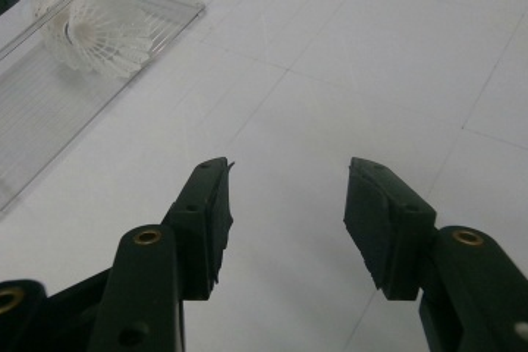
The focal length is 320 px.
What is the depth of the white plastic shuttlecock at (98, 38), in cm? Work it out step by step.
Real size ~ 9.2 cm
Edge pixels: (44, 38), (151, 38)
Apparent size = 151 - 44 = 107 px
Depth = focal length * real size / apparent size = 320 * 9.2 / 107 = 27.5 cm
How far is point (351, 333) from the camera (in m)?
0.145
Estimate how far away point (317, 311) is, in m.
0.153
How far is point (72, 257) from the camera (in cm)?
19.9
